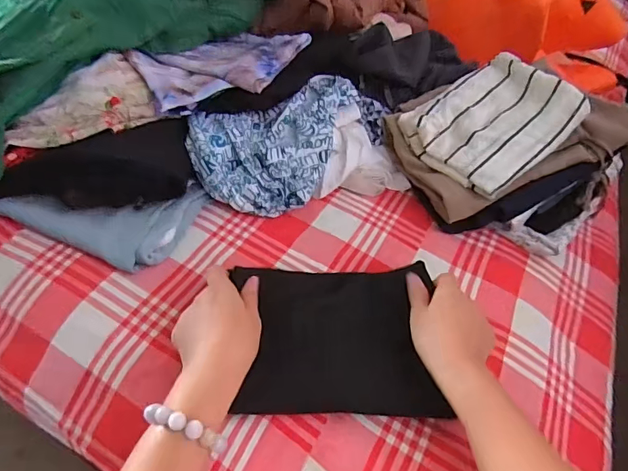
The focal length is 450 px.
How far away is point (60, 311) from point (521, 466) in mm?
462

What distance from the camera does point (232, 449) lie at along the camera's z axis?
41.0 centimetres

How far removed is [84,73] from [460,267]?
546 mm

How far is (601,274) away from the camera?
0.663 m

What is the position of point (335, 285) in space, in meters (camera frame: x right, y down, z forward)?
(0.023, 0.055, 0.494)

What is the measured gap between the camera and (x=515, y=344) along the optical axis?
0.515 m

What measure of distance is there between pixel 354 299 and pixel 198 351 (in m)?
0.177

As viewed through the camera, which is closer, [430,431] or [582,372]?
[430,431]

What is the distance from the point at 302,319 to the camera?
472 millimetres

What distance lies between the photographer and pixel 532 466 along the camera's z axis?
0.340m

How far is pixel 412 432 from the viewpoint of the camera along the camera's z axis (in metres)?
0.423

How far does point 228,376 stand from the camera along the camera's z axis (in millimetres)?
385

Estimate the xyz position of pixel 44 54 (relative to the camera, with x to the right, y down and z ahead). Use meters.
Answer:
(-0.318, -0.213, 0.523)

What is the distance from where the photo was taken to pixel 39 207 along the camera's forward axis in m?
0.536

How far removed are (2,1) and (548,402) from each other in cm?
80.5

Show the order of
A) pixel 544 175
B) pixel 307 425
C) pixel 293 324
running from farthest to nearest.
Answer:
pixel 544 175 > pixel 293 324 > pixel 307 425

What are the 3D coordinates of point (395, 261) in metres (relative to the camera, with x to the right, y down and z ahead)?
(0.104, 0.034, 0.578)

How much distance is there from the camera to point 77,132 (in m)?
0.545

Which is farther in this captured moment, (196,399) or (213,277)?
(213,277)

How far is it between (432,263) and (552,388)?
19.1 cm

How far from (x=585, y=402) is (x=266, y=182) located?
46.2 cm

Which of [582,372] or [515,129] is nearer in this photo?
[582,372]

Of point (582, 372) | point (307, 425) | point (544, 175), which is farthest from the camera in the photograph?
point (544, 175)
